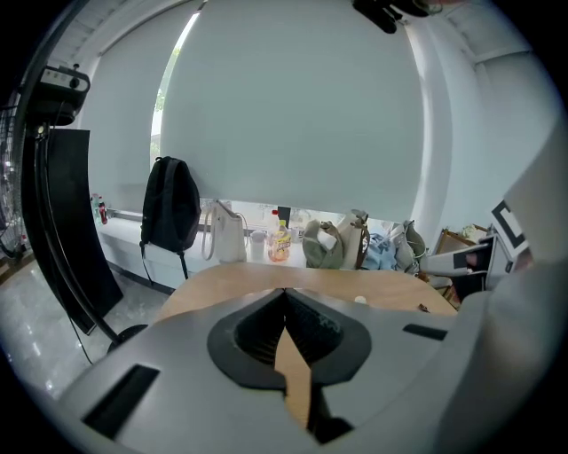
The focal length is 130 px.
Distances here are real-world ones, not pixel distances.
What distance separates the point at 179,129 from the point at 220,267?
0.803 m

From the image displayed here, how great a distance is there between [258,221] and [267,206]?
0.110 metres

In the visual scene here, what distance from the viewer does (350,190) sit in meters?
0.684

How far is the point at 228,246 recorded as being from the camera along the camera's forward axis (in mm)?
501

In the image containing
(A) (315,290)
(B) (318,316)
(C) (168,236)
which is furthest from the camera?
(C) (168,236)

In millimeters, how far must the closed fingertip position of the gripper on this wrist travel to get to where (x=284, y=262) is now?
533

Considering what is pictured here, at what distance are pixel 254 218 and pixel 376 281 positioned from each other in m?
0.694

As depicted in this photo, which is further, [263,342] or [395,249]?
[395,249]

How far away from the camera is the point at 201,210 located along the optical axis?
672 mm

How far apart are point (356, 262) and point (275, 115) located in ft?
2.712

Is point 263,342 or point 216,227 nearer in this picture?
point 263,342

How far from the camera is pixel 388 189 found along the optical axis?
679 mm

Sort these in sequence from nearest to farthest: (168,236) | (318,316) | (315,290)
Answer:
(318,316) → (315,290) → (168,236)

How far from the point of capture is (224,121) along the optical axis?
56.9cm

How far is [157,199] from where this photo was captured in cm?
52.0

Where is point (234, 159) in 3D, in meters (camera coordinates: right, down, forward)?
(-0.247, -0.340, 0.638)

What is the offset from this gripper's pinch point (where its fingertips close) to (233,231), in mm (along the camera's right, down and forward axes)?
(-186, -26, 367)

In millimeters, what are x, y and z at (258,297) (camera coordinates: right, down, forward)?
(-17, 53, 90)

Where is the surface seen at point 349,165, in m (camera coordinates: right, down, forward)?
(0.356, -0.317, 0.643)

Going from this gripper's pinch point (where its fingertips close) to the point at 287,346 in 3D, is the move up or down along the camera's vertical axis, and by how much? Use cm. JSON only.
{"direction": "down", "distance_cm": 20.1}

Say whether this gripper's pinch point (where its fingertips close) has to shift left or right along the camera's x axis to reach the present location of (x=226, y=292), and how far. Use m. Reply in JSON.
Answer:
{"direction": "left", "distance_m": 0.167}

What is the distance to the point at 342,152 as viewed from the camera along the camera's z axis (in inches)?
24.52

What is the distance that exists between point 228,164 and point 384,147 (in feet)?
2.889

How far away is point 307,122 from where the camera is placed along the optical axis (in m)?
0.577

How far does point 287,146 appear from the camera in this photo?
0.619 metres

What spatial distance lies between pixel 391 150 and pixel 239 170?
0.885 meters

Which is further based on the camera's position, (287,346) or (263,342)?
(287,346)
